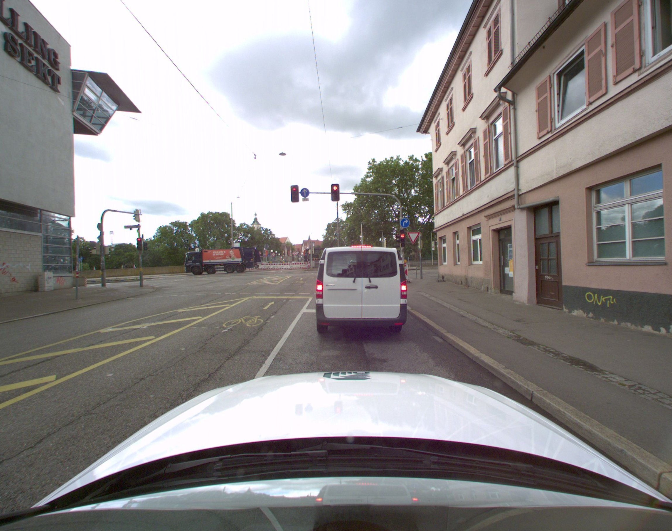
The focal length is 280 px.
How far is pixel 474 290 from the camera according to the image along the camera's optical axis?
1234 cm

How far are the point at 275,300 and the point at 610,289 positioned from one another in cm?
988

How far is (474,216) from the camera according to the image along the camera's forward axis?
505 inches

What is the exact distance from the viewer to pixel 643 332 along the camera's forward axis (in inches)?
206

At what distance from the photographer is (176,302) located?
36.9ft

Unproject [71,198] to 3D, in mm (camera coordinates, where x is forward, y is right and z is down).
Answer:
(18344, -16648, -4188)

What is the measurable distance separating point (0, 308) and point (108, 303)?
3494 millimetres

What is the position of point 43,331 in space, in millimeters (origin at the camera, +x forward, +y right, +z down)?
(7159, -7145, 1588)

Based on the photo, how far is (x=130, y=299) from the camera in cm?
1347

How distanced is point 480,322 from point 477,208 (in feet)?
23.2

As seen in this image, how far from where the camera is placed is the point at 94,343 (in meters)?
5.73

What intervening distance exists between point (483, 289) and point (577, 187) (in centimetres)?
602

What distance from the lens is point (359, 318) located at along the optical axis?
551 cm

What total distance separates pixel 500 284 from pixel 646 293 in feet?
18.9

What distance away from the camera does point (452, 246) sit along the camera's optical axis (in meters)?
15.9

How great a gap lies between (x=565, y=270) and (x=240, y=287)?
46.6ft

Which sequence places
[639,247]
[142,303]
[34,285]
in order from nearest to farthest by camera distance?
1. [639,247]
2. [142,303]
3. [34,285]

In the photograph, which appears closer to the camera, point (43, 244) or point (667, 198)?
point (667, 198)

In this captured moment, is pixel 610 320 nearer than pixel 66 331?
Yes

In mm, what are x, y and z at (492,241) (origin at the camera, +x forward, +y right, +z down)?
(11175, 6252, -950)

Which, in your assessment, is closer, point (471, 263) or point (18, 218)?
point (471, 263)

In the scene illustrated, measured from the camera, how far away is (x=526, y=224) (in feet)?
29.1

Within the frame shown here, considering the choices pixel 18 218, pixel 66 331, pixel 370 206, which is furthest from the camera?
pixel 370 206
